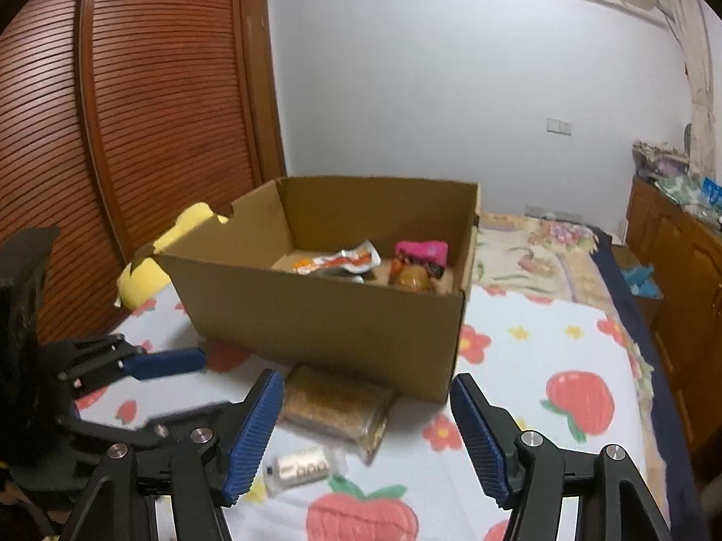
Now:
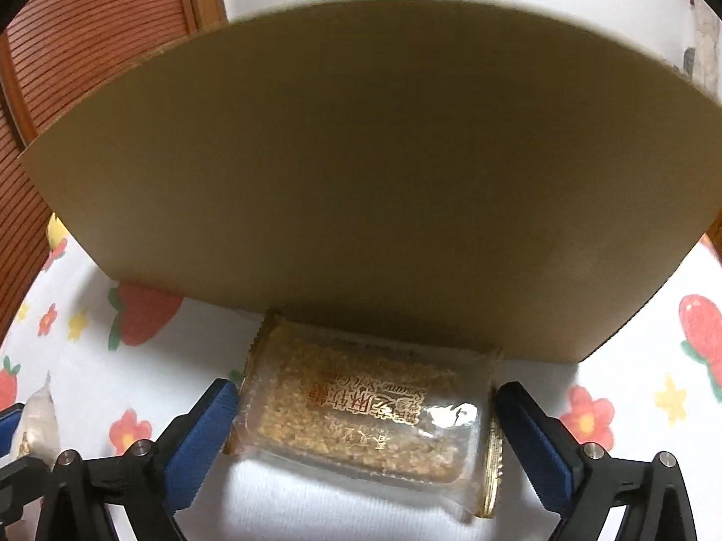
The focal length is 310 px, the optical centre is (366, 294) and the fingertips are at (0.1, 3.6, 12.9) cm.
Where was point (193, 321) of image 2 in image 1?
[256, 365]
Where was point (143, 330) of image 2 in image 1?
[226, 366]
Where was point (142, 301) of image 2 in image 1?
[225, 351]
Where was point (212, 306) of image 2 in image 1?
[266, 360]
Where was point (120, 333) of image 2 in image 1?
[209, 366]
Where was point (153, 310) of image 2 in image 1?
[232, 357]
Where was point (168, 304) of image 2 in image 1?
[241, 355]
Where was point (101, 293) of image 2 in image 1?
[193, 341]
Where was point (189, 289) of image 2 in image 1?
[254, 349]
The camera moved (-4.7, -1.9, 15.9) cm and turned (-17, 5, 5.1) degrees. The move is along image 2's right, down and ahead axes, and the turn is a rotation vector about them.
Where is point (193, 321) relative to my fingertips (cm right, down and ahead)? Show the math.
In image 1: (256, 365)
Lens distortion: too large to triangulate
Estimated depth ≈ 14.8 cm
Right of the camera ≈ -9.3 cm
Down from the camera ≈ 1.5 cm
From the fingertips = (right, down, depth) - fingertips = (-9.3, 1.5, 14.8) - (0.1, 3.6, 12.9) = (-9.4, -2.1, 1.9) cm
Between the fingers? no
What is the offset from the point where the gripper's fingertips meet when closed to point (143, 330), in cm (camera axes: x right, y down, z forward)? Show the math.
In image 1: (226, 366)
Lens distortion: too large to triangulate
Estimated depth ≈ 14.7 cm
Right of the camera ≈ -13.1 cm
Down from the camera ≈ 2.1 cm
From the fingertips = (right, down, depth) - fingertips = (-13.1, 2.1, 14.7) - (0.1, 3.6, 12.9) = (-13.2, -1.5, 1.8) cm
Between the fingers? no
